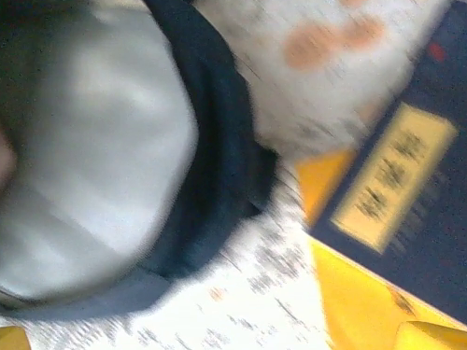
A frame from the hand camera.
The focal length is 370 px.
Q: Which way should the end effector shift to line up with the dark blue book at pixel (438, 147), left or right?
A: right
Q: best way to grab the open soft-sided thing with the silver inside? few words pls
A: Pinch its dark fabric rim.
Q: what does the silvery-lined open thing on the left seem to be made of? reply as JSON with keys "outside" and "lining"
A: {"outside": "dark fabric", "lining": "shiny silver foil-like material"}
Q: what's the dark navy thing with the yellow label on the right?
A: It looks like a dark blue book with a yellow title label.
